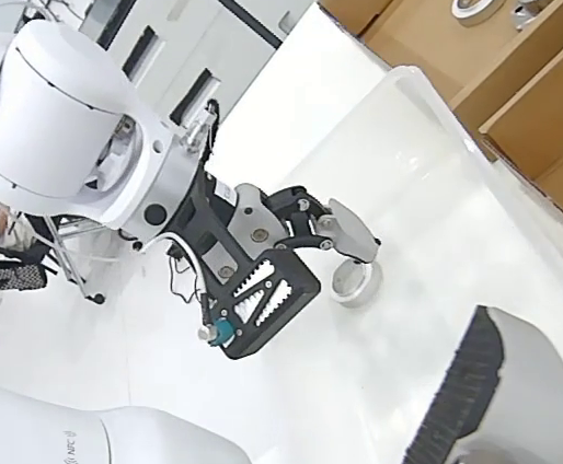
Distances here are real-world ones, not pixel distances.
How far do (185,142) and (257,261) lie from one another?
0.342ft

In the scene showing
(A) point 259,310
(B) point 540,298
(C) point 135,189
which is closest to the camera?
(A) point 259,310

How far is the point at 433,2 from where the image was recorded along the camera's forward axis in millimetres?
608

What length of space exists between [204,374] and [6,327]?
347.8cm

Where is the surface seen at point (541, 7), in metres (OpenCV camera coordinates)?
(0.205, -0.177, 0.470)

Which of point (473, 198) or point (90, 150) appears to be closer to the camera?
point (90, 150)

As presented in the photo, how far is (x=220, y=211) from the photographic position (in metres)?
0.366

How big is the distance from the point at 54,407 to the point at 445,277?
380 mm

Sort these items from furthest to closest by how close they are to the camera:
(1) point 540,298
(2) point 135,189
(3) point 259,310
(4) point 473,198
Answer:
(4) point 473,198, (1) point 540,298, (2) point 135,189, (3) point 259,310

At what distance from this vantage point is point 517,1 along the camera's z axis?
1.597ft

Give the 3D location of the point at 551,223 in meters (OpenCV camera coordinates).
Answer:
(0.185, -0.004, 0.387)

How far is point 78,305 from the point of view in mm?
3182

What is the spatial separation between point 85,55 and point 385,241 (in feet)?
0.965

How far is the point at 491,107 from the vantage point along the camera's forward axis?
414 mm

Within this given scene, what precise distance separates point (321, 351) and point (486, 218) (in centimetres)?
17.9

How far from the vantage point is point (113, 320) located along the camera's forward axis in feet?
8.737

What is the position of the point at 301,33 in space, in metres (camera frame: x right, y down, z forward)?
(0.021, -0.281, 0.820)

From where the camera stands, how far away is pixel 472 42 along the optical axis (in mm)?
531

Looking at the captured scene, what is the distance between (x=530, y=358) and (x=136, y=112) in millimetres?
291

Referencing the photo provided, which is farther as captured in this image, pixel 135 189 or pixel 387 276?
pixel 387 276

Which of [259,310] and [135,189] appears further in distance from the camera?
[135,189]

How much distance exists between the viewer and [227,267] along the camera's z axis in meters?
0.336

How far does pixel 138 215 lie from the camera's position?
339mm
